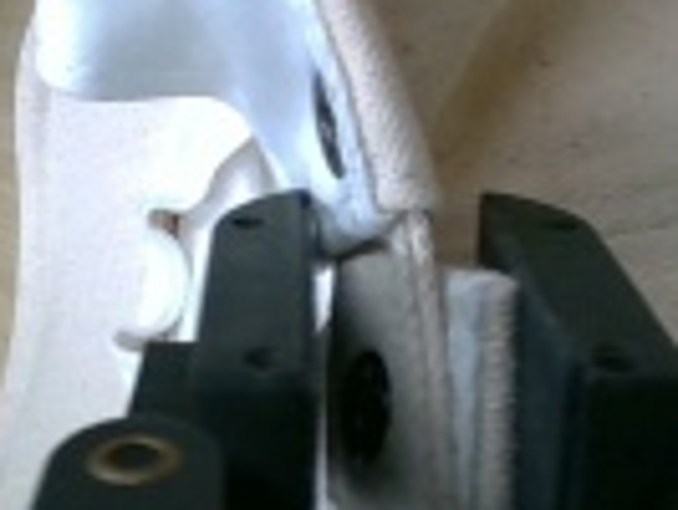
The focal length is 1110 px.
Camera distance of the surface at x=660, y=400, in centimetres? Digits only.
7.4

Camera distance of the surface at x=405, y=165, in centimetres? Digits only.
9.0

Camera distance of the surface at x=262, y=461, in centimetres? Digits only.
7.7

